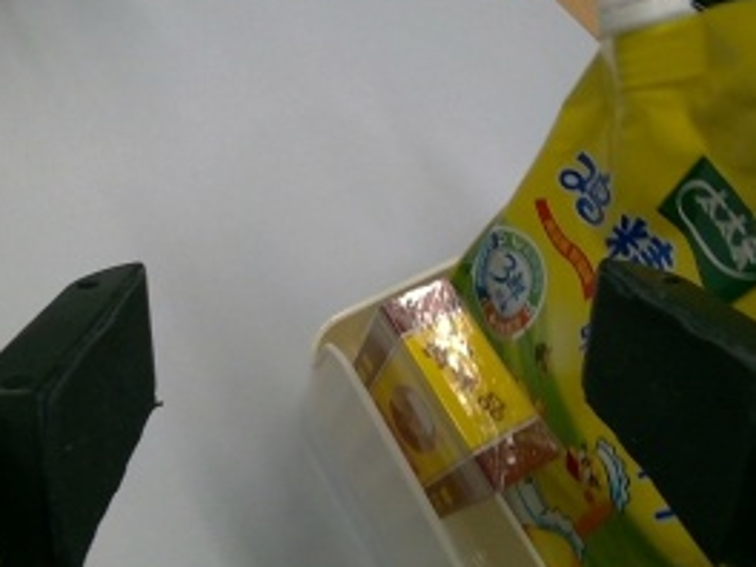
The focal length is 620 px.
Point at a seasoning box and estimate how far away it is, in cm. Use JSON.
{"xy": [473, 433], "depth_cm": 16.8}
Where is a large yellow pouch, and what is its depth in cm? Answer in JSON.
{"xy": [725, 173], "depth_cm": 14.2}
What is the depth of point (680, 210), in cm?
15.6
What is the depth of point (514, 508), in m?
0.224
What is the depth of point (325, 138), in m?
0.377
